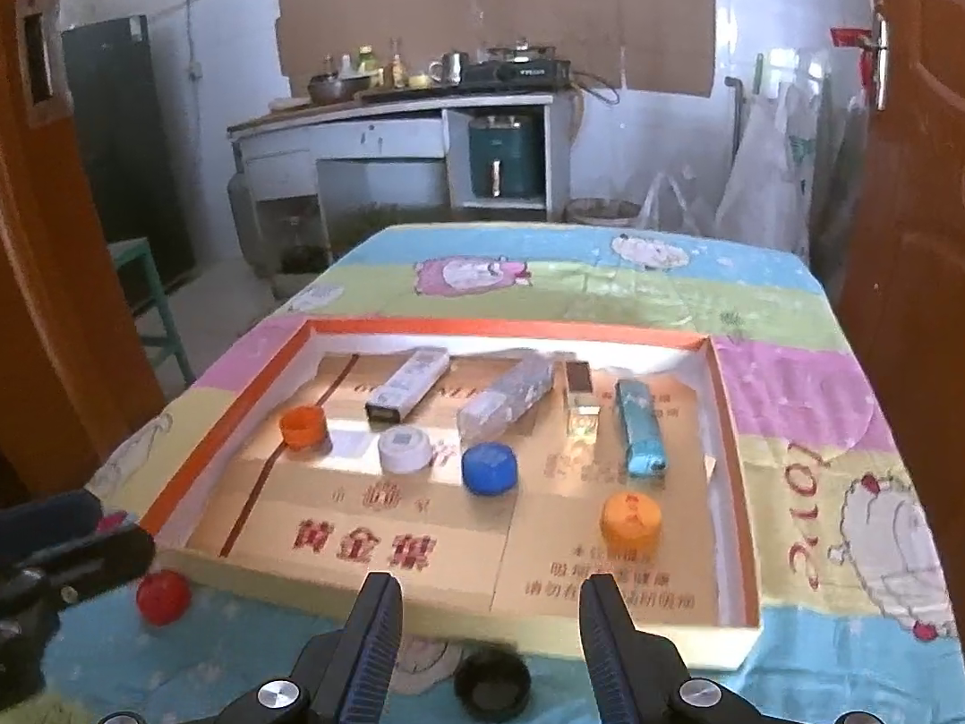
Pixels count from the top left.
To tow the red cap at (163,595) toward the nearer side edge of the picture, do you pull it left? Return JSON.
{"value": "yes"}
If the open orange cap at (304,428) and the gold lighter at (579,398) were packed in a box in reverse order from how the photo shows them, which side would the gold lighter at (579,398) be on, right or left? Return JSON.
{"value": "left"}
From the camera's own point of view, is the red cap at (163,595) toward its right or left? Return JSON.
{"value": "left"}
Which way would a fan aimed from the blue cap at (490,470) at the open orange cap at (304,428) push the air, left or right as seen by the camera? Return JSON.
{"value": "left"}
